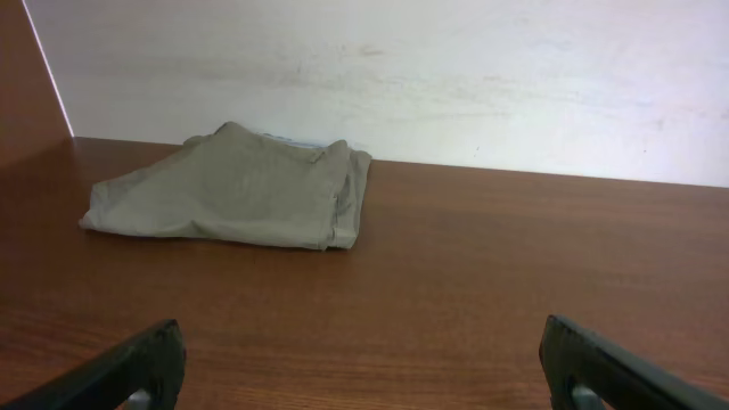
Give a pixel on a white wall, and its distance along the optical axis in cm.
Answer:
(399, 68), 58.6 cm

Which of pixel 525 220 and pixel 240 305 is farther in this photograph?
pixel 525 220

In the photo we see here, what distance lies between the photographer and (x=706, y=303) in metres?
0.375

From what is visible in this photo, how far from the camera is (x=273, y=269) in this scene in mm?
390

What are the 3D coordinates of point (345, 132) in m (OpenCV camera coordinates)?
(-0.036, -0.128, 0.646)

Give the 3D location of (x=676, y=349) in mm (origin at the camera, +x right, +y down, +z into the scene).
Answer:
(272, 126, 322)

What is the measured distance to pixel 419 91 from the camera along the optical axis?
60.1 centimetres

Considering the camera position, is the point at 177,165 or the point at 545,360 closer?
the point at 545,360

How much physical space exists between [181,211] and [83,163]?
0.972 ft

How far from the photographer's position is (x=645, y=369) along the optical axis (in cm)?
6.5

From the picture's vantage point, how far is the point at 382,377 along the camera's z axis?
0.284 m

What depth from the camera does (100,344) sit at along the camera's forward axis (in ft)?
0.975

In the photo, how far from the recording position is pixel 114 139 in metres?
0.692

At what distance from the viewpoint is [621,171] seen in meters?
0.636

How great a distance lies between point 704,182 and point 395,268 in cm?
60.9

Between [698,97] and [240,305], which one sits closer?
[240,305]

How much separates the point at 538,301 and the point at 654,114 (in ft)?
1.438

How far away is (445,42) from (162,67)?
0.469 meters
